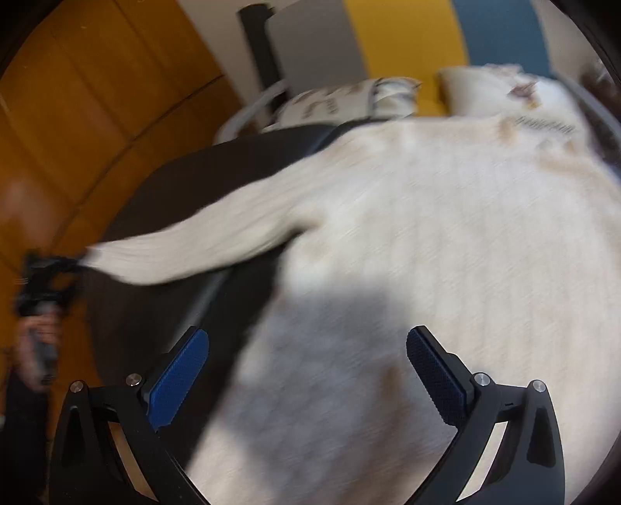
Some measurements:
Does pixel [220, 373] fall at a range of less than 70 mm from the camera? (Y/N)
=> N.
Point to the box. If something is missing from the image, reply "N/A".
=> N/A
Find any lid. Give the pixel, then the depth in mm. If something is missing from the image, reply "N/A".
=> N/A
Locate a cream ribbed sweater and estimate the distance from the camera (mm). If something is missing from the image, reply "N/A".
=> [427, 232], 153 mm
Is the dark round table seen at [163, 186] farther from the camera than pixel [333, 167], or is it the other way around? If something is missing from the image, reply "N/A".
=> The dark round table seen at [163, 186].
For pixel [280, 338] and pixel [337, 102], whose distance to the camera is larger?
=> Pixel [337, 102].
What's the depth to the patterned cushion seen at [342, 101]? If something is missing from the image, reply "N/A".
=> 592 mm.
